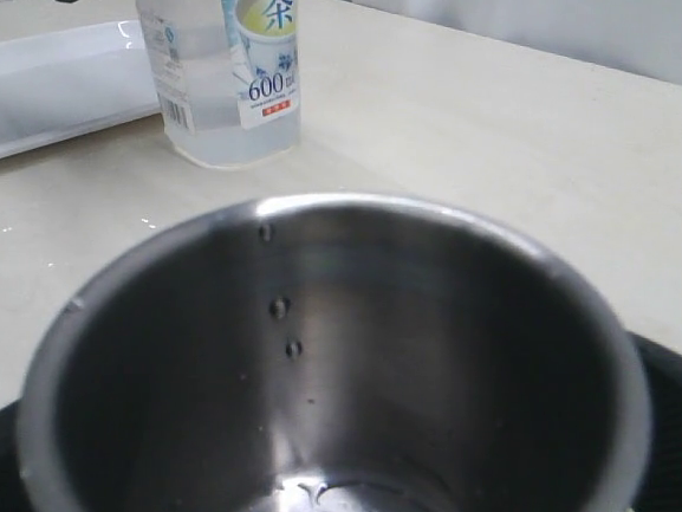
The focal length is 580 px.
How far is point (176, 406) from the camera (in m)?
0.10
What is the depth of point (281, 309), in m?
0.11
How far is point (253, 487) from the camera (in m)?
0.13
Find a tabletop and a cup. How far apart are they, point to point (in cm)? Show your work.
Tabletop: pixel (141, 222), depth ≈ 24.6 cm
Cup: pixel (175, 339), depth ≈ 9.6 cm
Gap in the image plane ≈ 6.2 cm
Depth gap = 24.6 - 9.6 = 15.0 cm
Distance = sqrt(gap in the image plane^2 + depth gap^2) = sqrt(6.2^2 + 15.0^2) = 16.2 cm
